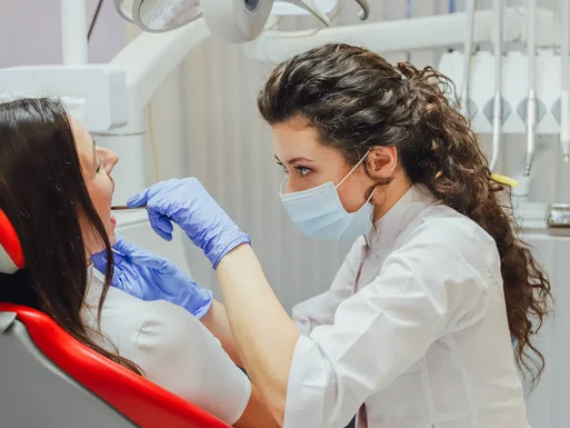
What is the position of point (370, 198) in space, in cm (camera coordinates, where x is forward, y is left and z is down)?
(143, -15, -3)

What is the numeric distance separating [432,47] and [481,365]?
105 cm

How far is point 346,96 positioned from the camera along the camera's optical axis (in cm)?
135

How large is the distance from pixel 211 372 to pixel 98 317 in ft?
0.60

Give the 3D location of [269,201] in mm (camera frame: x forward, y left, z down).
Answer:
(2605, 49, -39)

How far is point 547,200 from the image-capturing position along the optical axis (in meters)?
2.31

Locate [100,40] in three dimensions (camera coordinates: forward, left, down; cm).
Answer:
(252, 56, -53)

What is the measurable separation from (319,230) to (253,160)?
1162 millimetres

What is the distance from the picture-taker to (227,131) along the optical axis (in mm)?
2620

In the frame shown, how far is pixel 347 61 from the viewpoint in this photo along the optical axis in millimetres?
1379

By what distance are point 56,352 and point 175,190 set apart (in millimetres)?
409

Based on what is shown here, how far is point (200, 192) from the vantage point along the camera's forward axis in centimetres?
139

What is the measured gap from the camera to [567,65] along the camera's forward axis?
187 centimetres

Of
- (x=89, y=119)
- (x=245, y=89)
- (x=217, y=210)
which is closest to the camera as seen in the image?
(x=217, y=210)

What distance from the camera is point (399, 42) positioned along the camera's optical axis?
211 centimetres

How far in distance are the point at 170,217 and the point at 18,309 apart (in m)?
0.37

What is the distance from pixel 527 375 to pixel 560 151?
61 cm

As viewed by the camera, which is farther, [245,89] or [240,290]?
[245,89]

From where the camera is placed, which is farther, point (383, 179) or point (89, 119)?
point (89, 119)

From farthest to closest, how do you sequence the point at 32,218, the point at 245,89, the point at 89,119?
the point at 245,89 → the point at 89,119 → the point at 32,218

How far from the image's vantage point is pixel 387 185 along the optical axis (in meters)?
1.42

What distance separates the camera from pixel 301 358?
47.6 inches

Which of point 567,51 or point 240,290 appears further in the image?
point 567,51
